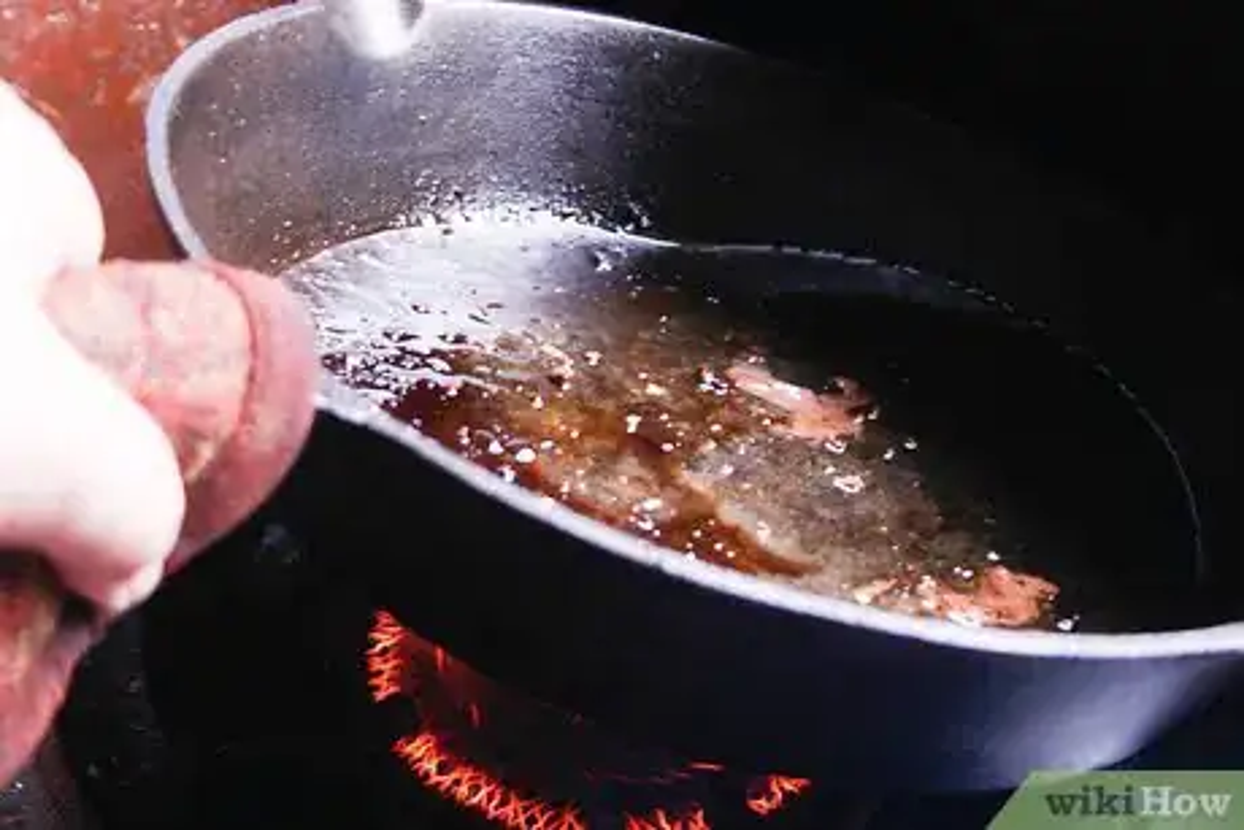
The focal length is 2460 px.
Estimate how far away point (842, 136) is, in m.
0.53
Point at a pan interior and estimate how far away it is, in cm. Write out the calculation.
Pixel: (807, 328)
Endpoints: (288, 271), (1196, 531)
Span in the image = √((1196 - 288)² + (531 - 271)²) = 944 px
True span ≈ 19.0 cm
Distance from the camera = focal length · true span / span in the image = 2460 · 19.0 / 944 = 49.5 cm
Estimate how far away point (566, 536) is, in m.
0.36
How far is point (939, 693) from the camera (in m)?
0.37
